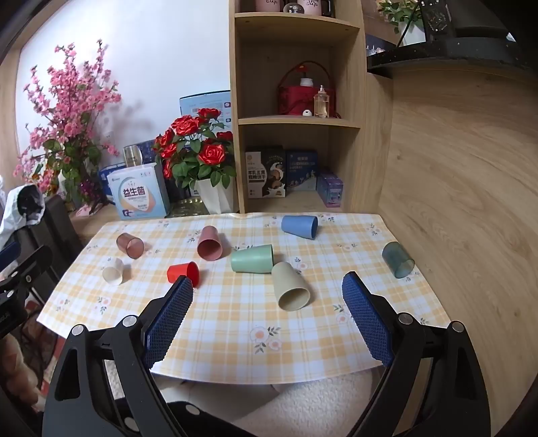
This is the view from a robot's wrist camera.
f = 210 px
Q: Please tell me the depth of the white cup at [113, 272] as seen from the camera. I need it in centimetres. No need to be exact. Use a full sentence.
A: Relative to the camera, the white cup at [113, 272] sits at a depth of 46 centimetres.
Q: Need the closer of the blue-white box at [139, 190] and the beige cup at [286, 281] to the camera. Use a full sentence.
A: When the blue-white box at [139, 190] and the beige cup at [286, 281] are compared by distance to the camera, the closer is the beige cup.
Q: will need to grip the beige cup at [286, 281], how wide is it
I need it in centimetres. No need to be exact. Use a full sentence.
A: The beige cup at [286, 281] measures 7 centimetres across.
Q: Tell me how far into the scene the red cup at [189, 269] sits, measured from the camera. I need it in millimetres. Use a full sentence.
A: In camera coordinates, the red cup at [189, 269] has a depth of 481 millimetres.
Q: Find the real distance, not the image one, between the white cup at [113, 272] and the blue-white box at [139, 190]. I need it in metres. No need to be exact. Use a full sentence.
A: The white cup at [113, 272] and the blue-white box at [139, 190] sit about 0.44 metres from each other.
